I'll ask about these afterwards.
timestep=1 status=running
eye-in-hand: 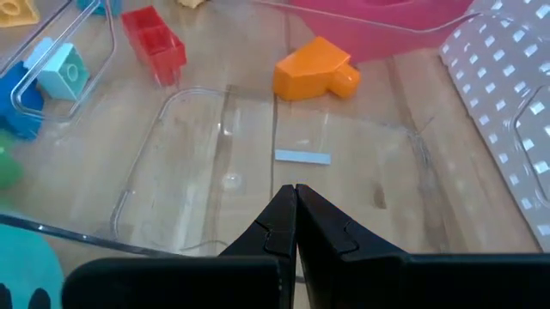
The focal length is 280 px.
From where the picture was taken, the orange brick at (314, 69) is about twenty-four centimetres away.
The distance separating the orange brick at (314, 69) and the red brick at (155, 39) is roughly thirteen centimetres.
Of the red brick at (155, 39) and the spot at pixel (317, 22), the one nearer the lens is the red brick at (155, 39).
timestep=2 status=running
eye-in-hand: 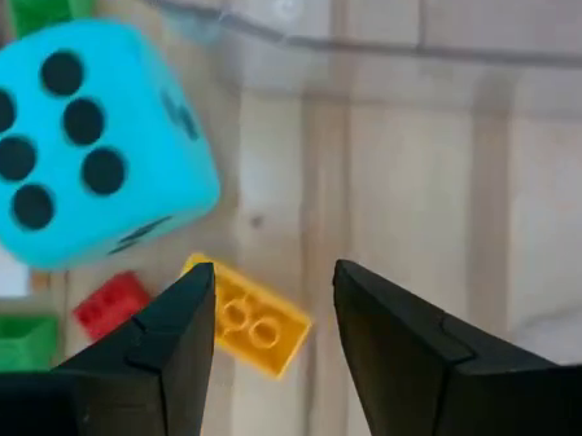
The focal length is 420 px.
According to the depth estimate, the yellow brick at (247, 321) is nineteen centimetres from the camera.
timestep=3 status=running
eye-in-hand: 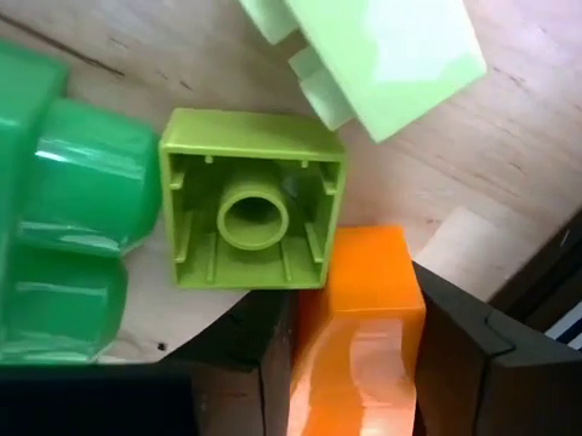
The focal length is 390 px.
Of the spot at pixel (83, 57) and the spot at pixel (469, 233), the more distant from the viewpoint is the spot at pixel (469, 233).
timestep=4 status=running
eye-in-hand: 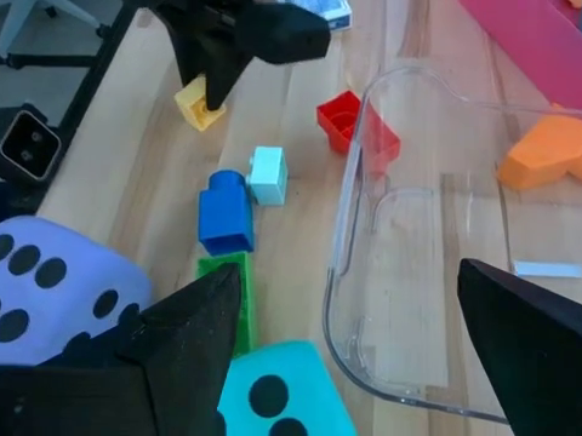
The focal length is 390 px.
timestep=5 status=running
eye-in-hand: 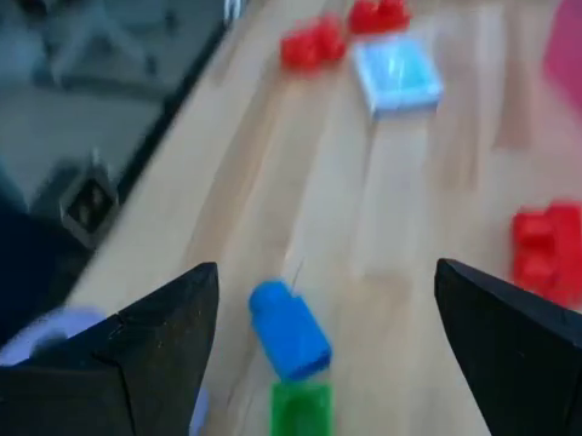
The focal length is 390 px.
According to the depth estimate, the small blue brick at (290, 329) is twenty-two centimetres from the camera.
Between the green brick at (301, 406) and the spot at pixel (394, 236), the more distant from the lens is the spot at pixel (394, 236).
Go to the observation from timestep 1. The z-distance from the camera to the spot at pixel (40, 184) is nineteen centimetres.
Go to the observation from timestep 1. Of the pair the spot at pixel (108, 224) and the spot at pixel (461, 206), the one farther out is the spot at pixel (461, 206).
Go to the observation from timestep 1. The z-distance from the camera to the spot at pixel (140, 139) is twenty-one centimetres.
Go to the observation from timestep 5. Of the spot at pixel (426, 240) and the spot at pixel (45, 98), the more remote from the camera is the spot at pixel (45, 98).
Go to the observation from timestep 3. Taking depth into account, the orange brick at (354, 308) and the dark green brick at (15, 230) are six centimetres apart.
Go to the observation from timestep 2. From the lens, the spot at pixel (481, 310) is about twenty-one centimetres away.
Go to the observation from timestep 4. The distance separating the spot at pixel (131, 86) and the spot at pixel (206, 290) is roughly thirty-six centimetres.
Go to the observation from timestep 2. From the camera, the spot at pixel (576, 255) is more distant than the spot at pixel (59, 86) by seven centimetres.
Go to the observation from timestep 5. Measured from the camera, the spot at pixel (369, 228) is twenty-nine centimetres away.
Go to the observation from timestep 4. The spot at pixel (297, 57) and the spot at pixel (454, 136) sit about twelve centimetres from each other.
